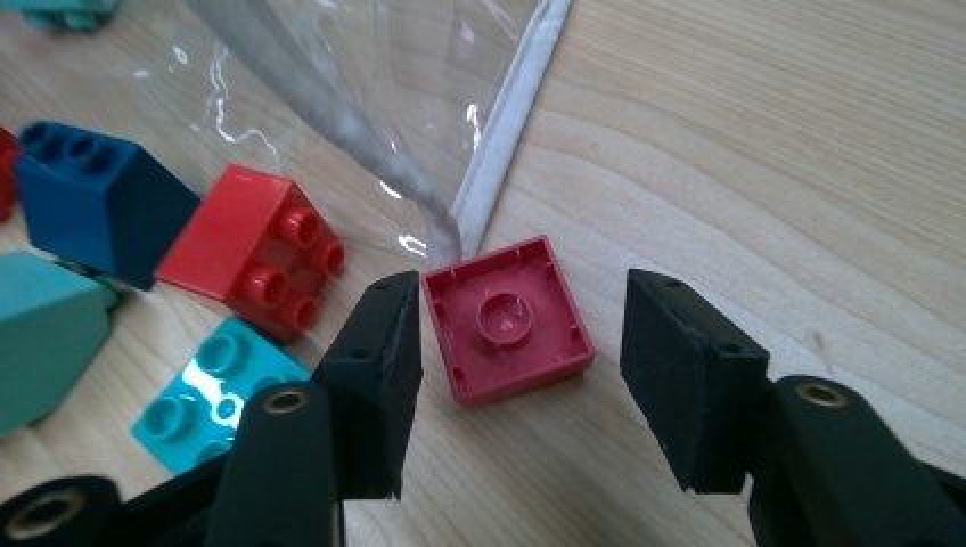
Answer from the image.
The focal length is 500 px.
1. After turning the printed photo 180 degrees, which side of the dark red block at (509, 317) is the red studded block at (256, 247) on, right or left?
Right
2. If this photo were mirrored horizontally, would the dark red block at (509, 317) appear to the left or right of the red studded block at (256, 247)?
Left
